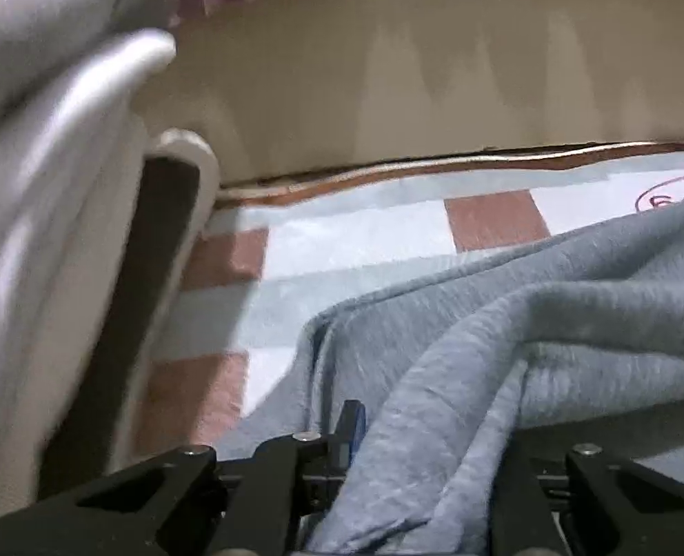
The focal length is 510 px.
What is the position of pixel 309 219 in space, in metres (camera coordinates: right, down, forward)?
(-0.025, -0.046, 0.404)

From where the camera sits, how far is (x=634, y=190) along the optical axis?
0.362 meters

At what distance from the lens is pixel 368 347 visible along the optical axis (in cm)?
23.1

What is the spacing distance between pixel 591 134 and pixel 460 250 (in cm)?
19.3

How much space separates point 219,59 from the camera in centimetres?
39.5

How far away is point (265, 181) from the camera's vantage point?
0.465m

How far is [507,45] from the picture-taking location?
1.218 ft

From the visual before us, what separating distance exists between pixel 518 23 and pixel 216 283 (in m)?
0.308

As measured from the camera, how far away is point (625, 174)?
0.380 m

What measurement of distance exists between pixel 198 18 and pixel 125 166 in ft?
0.569

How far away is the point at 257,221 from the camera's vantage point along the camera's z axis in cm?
41.7

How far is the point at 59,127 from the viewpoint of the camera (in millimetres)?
169

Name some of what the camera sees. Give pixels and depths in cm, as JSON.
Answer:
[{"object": "checked rug", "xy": [364, 239], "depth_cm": 37.4}]

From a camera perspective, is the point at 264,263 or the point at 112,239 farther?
the point at 264,263

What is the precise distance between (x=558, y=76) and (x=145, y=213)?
339mm

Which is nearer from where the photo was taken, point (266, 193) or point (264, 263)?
point (264, 263)

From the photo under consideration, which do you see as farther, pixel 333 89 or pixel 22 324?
pixel 333 89

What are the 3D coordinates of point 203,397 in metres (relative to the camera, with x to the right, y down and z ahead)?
(-0.083, 0.070, 0.292)
